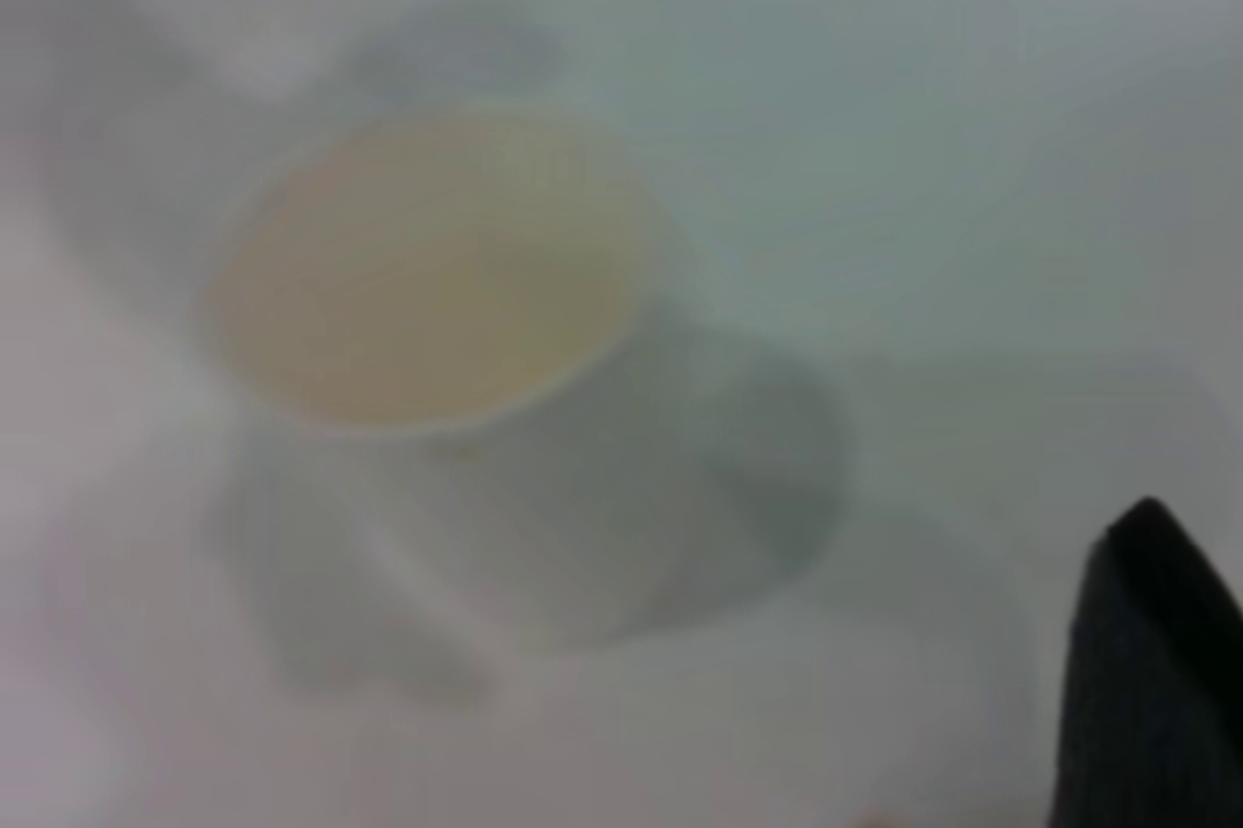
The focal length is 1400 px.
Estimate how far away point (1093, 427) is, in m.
0.28
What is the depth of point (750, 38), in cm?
38.0
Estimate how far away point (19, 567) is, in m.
0.30
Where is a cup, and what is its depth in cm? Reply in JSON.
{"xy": [539, 356], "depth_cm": 21.3}
